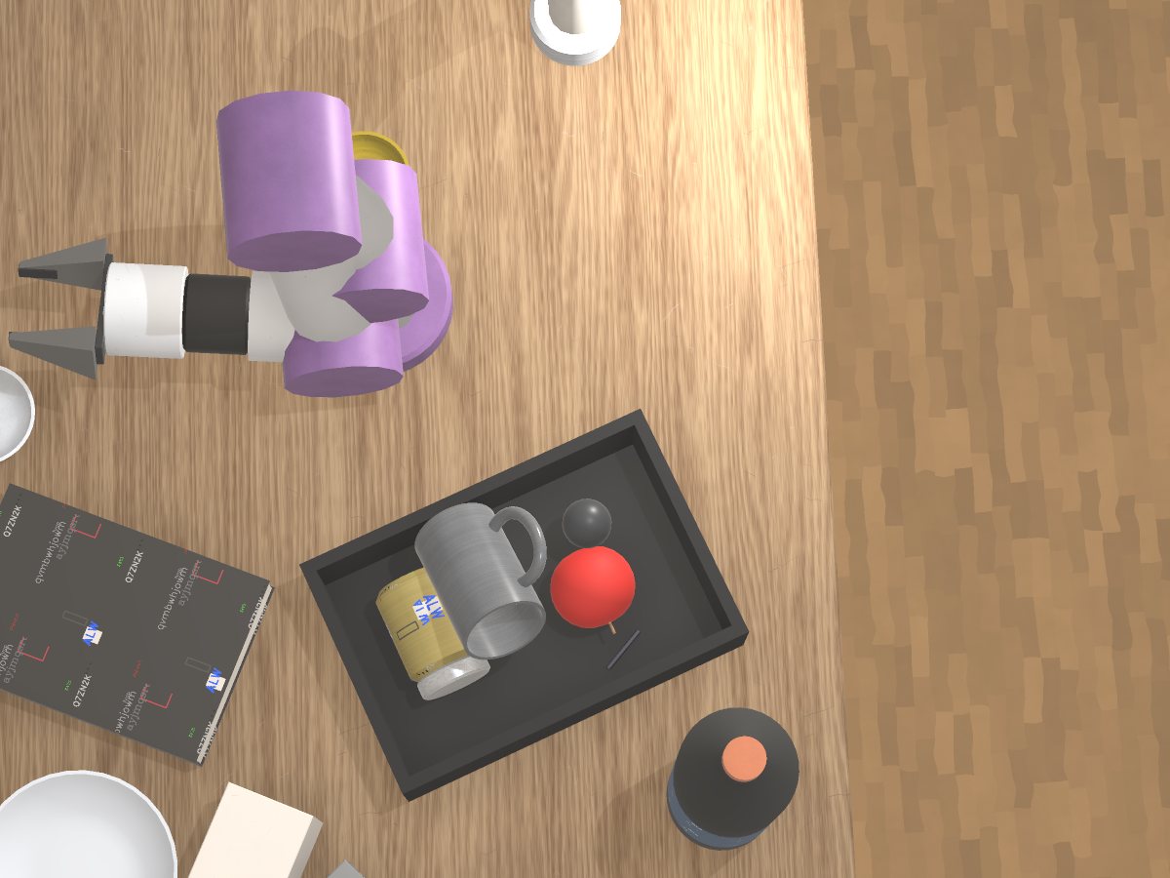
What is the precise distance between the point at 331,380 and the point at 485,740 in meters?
0.316

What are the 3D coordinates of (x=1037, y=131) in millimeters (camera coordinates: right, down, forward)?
(535, -363, 2997)

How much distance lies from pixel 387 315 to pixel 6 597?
15.38 inches

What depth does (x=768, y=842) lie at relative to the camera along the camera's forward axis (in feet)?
6.694

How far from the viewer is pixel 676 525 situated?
6.779ft

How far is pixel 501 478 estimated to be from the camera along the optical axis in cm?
202.9

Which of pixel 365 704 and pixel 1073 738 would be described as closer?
pixel 365 704

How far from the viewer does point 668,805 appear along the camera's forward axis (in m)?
2.034

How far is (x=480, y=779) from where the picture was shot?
6.730 ft

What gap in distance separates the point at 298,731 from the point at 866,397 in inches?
42.07

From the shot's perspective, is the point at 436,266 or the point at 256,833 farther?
the point at 436,266

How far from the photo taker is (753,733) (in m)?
1.788

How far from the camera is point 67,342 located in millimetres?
1986

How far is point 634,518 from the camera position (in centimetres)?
209.6

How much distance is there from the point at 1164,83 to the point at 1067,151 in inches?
5.77

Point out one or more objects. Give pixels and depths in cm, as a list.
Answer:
- ball (586, 523): 201.8 cm

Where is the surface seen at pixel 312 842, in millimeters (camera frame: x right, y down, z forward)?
(-217, 321, 2022)
